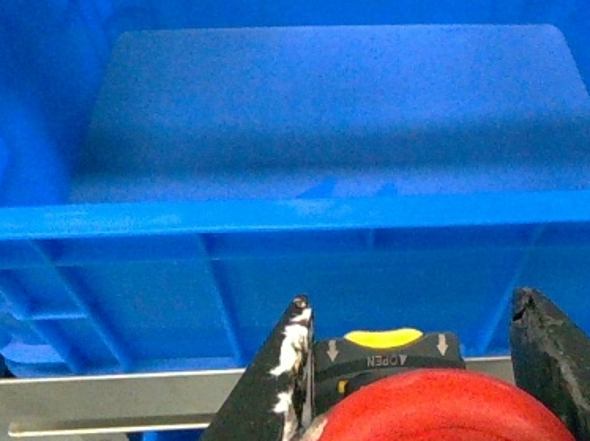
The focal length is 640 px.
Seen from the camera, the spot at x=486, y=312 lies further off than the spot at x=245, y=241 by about 6.0 centimeters.
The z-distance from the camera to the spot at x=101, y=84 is 51.7 centimeters.
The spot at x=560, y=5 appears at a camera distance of 51.3 centimeters.
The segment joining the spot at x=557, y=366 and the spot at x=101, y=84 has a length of 49.3 centimeters.
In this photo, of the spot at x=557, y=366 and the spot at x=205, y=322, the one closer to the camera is the spot at x=557, y=366.
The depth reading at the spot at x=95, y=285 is 29.6 centimeters.
